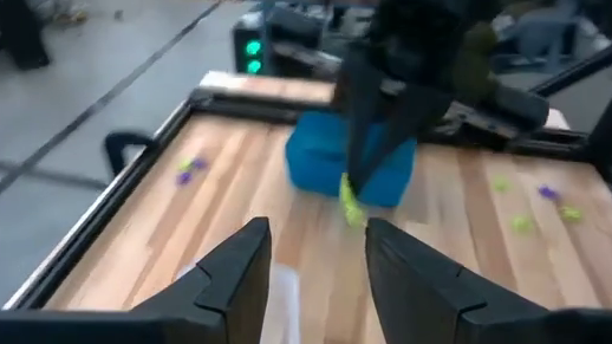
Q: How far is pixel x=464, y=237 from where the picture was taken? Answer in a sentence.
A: I'd estimate 532 mm.
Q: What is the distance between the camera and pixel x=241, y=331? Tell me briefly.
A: Approximately 67 mm.
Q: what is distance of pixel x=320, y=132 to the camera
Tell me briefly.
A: Looks like 642 mm.
